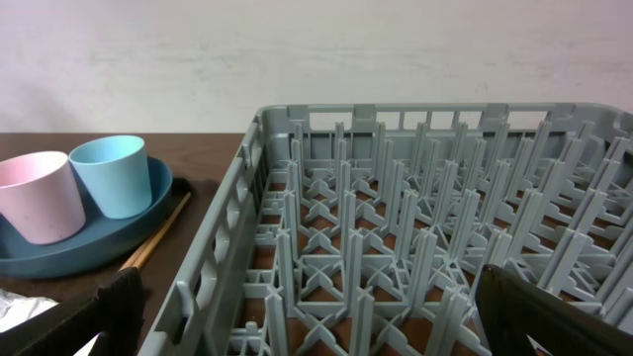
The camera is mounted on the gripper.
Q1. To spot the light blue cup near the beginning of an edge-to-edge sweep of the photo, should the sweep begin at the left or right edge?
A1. left

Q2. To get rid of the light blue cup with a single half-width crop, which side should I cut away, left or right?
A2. left

